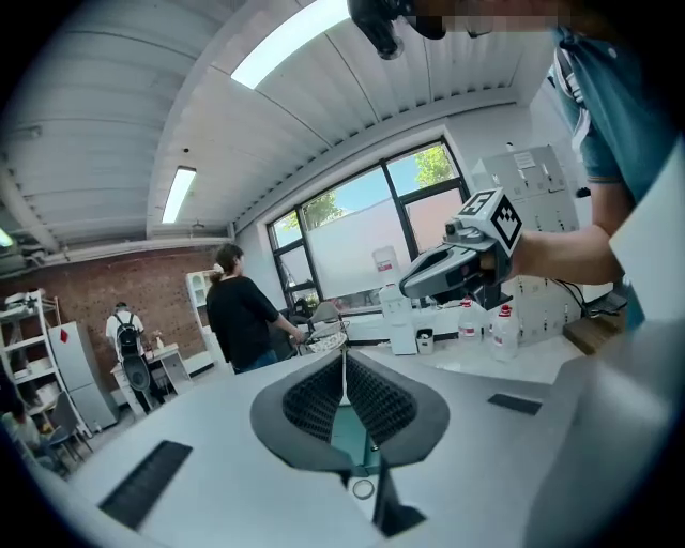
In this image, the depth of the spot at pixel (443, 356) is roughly 162 centimeters.
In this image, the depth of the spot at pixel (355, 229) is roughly 273 centimeters.
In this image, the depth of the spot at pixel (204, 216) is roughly 270 centimeters.
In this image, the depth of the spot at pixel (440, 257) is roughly 22 centimeters.
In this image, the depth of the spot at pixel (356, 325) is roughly 254 centimeters.
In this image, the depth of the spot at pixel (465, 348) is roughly 160 centimeters.
